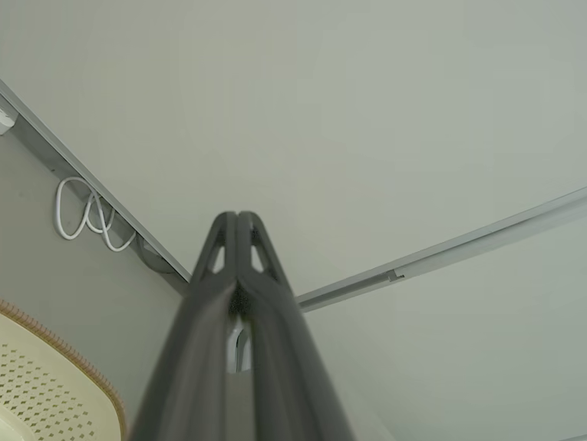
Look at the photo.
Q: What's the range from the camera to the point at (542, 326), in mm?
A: 1060mm
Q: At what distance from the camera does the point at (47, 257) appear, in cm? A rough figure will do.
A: 61cm
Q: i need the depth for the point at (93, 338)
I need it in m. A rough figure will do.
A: 0.64m
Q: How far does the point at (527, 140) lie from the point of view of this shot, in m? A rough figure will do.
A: 0.71m
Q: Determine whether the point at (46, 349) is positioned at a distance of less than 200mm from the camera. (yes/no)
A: no
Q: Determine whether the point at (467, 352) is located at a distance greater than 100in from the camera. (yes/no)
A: no
